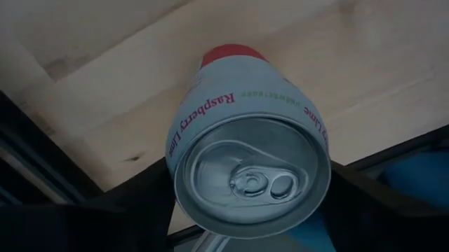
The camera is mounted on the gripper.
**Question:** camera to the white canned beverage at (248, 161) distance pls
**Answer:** 7.8 centimeters or so.

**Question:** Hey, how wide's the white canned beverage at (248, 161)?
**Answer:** Something like 6.2 centimeters.

